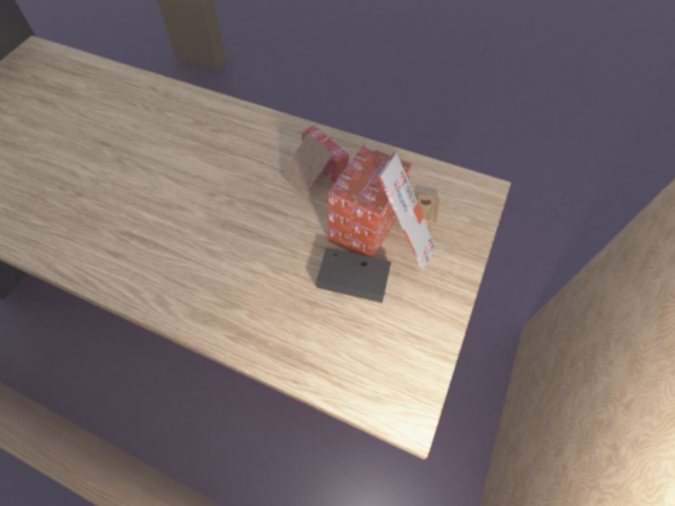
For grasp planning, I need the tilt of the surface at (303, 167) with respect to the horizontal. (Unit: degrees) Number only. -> 44
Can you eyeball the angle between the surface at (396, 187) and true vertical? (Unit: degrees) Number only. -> 30
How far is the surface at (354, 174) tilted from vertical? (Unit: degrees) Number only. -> 90
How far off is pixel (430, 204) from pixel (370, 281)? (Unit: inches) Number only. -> 9.8
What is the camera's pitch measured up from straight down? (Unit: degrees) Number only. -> 31
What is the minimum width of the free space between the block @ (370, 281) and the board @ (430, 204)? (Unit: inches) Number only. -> 5.2
